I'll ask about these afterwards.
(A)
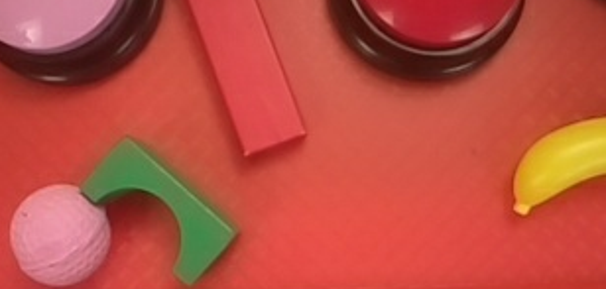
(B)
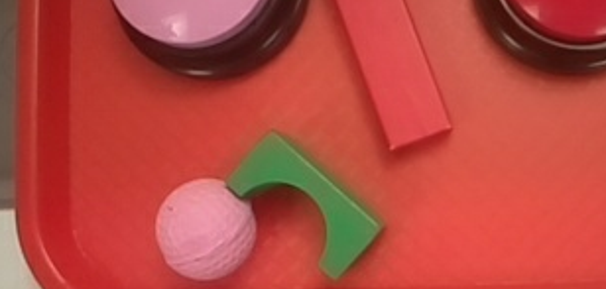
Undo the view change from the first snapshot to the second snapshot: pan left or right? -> Right.
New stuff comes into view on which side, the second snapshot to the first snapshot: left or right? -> Right.
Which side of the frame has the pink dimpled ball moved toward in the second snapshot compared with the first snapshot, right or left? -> Right.
